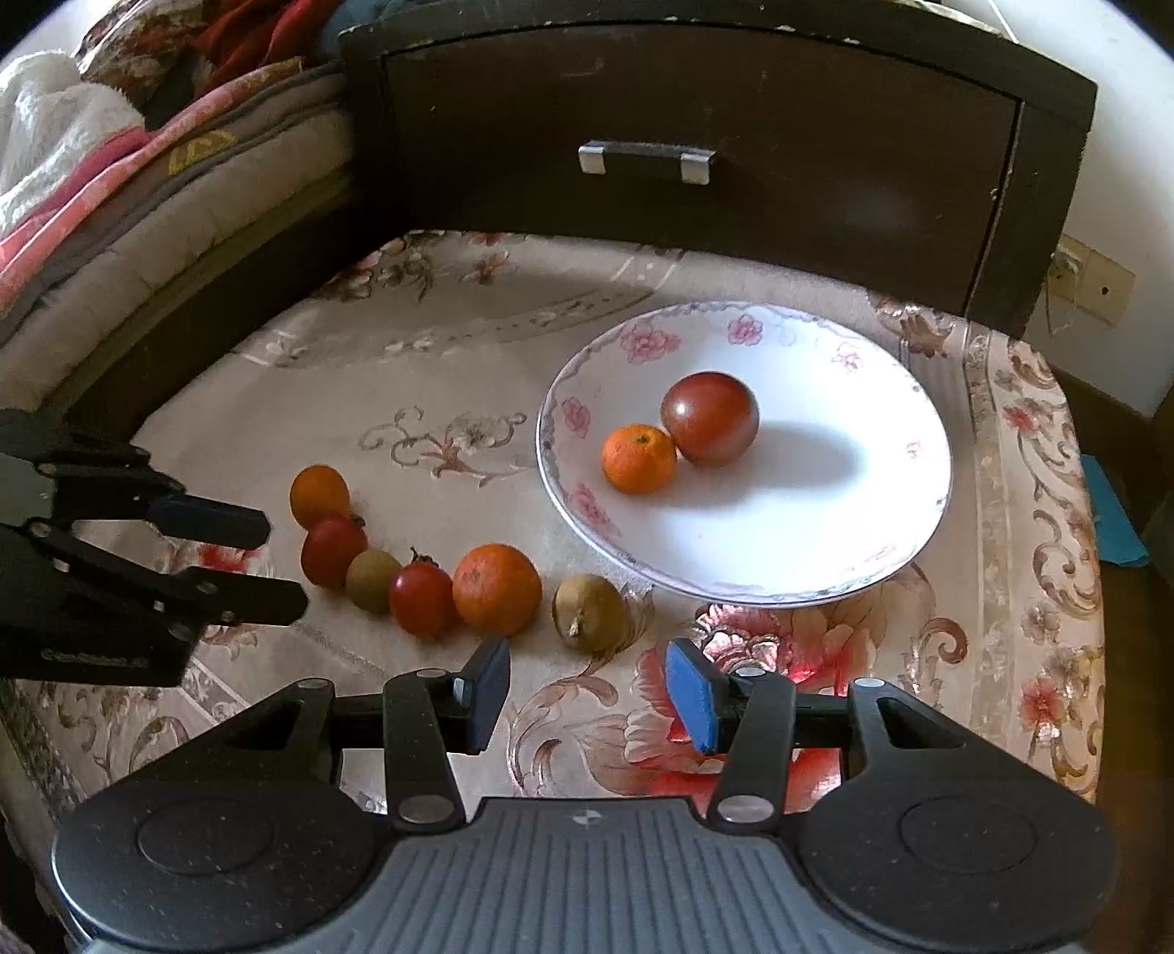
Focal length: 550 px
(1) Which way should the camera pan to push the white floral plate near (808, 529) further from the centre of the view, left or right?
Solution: Left
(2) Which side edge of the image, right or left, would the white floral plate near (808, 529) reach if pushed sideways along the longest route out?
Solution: Left
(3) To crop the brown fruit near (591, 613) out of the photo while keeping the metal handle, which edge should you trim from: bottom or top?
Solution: Bottom
